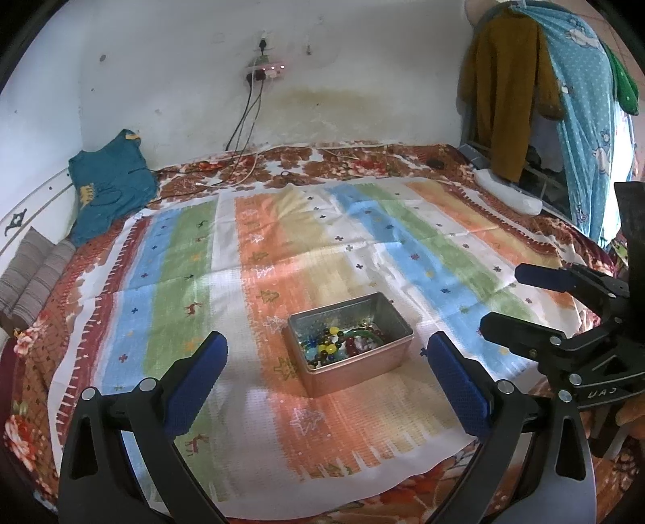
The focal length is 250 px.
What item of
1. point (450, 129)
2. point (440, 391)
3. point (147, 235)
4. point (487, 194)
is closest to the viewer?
point (440, 391)

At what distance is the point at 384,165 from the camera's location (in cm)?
103.9

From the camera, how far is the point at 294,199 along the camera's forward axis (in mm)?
737

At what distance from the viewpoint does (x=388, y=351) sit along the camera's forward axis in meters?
0.278

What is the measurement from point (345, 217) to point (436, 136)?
40.64 inches

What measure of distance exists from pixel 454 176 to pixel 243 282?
3.612ft

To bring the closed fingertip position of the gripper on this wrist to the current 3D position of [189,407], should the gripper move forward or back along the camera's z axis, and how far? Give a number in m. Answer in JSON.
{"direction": "back", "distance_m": 0.059}

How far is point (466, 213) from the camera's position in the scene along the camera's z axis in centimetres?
76.9

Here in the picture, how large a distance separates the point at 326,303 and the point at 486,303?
31.8 cm

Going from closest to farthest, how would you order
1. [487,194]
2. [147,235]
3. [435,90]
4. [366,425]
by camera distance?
[366,425]
[147,235]
[487,194]
[435,90]

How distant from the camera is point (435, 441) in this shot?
0.212 metres

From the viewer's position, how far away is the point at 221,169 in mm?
921

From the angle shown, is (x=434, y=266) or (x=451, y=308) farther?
(x=434, y=266)

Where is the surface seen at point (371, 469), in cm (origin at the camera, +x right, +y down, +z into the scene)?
(4.5, 20.9, 18.8)

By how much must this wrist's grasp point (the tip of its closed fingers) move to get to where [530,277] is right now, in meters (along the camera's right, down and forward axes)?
(0.175, -0.025, 0.030)

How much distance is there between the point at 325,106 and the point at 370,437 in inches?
47.84

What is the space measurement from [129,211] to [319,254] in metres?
0.728

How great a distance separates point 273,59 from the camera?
30.63 inches

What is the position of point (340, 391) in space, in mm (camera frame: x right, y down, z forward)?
(17, 161, 289)

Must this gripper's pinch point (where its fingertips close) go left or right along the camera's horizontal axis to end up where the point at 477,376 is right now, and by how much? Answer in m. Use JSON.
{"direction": "right", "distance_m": 0.053}

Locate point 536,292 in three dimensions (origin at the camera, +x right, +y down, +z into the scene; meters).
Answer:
(0.506, 0.064, 0.436)

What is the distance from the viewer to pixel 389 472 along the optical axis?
7.19 inches

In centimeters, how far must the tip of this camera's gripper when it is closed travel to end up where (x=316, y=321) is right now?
21.0

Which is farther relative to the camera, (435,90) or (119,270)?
(435,90)

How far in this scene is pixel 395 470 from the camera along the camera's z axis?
0.184 meters

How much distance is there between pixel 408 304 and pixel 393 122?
3.641ft

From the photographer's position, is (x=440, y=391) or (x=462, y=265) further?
(x=462, y=265)
